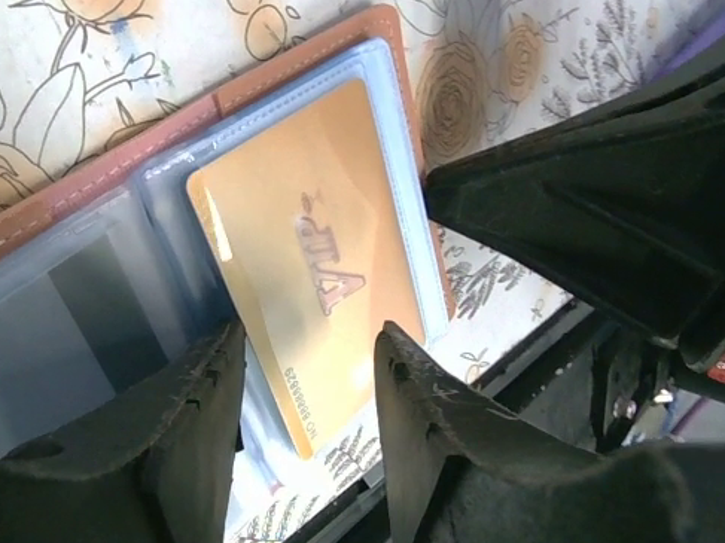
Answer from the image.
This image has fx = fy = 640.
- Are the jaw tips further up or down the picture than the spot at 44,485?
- up
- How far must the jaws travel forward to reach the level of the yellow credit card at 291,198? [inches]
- 1.0 in
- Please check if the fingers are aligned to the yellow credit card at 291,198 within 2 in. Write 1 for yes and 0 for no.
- 1
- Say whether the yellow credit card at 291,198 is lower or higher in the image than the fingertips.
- higher
